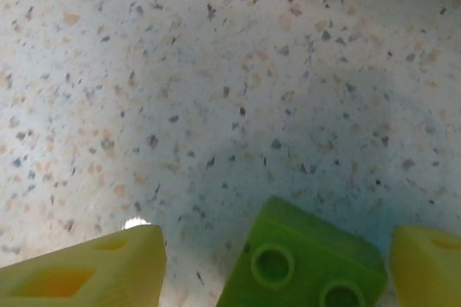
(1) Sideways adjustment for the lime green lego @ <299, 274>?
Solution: right by 0.2 inches
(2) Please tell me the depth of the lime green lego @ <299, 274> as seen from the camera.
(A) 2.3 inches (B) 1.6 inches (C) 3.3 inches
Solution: (C) 3.3 inches
